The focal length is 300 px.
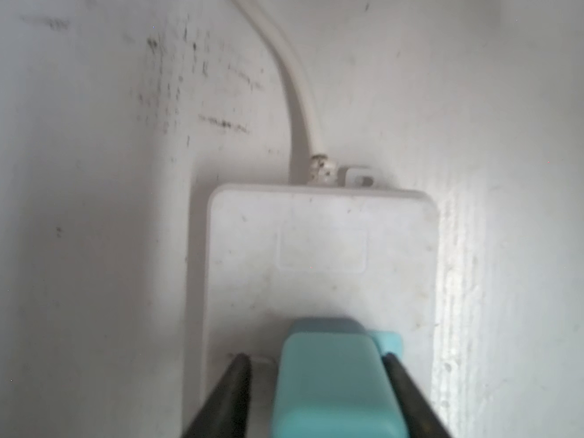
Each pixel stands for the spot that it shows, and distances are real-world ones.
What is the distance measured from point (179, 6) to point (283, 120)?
0.207 feet

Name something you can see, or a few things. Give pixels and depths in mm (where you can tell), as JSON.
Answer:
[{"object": "white power strip", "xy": [323, 250], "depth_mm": 100}, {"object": "teal plug", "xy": [332, 388]}]

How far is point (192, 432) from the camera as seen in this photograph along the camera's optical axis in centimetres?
7.0

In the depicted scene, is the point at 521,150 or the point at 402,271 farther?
the point at 521,150

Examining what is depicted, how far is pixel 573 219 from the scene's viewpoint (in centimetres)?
12.2

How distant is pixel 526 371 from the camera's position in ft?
0.42

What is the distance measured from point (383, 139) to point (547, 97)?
0.243ft

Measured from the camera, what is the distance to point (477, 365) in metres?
0.13

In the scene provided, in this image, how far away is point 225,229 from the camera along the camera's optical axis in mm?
101

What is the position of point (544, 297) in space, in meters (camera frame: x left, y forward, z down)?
(-0.111, 0.125, 0.032)

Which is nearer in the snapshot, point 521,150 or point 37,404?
point 521,150

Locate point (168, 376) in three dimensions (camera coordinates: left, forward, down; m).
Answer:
(0.052, 0.137, 0.062)

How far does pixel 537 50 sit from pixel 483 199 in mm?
65

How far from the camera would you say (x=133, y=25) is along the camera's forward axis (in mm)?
128

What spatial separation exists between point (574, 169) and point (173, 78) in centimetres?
17.8

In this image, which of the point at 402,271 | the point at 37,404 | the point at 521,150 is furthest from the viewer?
the point at 37,404

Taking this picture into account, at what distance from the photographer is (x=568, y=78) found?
0.385 ft

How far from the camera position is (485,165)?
0.401ft
